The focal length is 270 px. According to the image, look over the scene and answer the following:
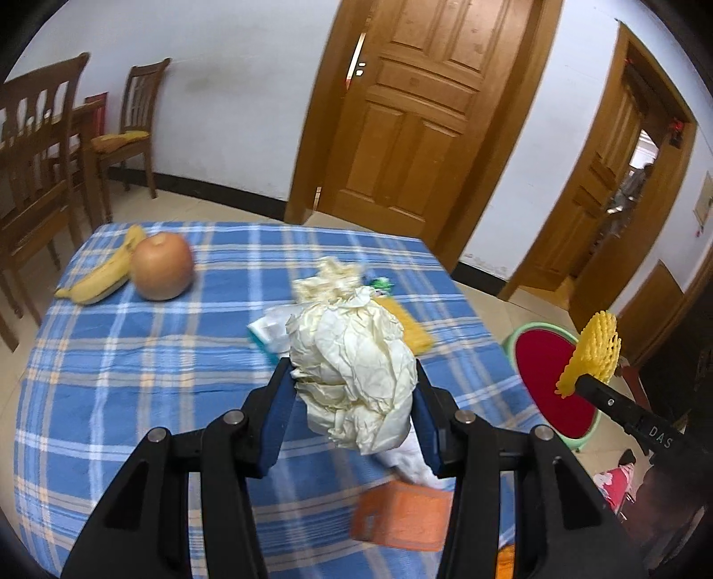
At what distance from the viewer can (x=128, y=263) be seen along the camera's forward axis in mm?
221

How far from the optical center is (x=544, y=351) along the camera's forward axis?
406 millimetres

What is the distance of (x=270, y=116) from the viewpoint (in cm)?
111.5

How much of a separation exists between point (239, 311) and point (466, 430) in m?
0.242

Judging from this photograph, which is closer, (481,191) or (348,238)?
(348,238)

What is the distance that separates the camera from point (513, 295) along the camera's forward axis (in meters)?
1.601

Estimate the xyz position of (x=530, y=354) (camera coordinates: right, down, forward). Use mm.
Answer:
(297, 99, 382)

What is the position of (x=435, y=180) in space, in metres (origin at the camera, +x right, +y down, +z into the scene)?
(0.460, -0.640, 1.391)

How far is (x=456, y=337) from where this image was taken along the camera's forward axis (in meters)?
0.320

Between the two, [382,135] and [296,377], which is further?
[382,135]

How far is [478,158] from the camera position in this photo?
1214mm

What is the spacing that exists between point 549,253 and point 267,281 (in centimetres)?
201.2

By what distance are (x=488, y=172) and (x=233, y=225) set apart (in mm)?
1198

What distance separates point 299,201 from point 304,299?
1253 millimetres

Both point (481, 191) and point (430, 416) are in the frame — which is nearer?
point (430, 416)

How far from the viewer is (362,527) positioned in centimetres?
12.7

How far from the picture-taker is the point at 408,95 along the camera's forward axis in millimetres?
1135

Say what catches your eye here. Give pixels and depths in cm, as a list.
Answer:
- blue plaid table (133, 379): 16.7 cm
- crumpled cream paper ball (351, 369): 9.8 cm
